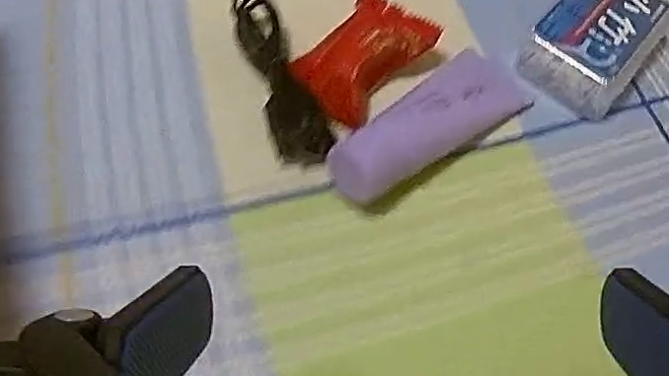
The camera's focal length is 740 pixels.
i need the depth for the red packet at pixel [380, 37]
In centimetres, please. 35.2 centimetres
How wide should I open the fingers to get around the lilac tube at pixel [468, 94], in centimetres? 3.3 centimetres
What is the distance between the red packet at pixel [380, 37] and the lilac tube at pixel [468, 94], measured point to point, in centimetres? 5.0 centimetres
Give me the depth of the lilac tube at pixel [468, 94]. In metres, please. 0.353 metres
